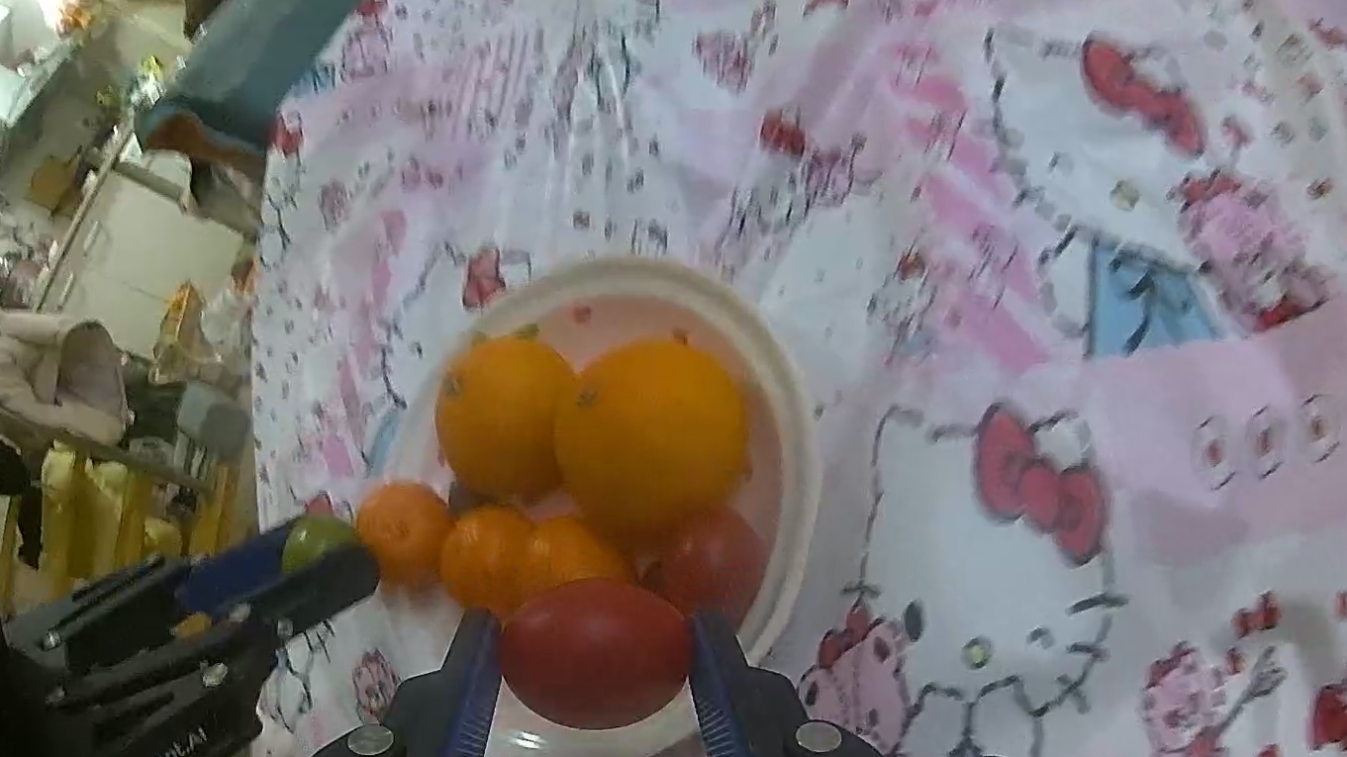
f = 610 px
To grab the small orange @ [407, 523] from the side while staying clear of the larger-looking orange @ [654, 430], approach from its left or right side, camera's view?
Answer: left
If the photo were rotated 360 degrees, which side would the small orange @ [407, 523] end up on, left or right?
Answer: left
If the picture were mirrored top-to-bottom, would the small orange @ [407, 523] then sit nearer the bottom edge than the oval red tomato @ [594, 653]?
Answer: yes
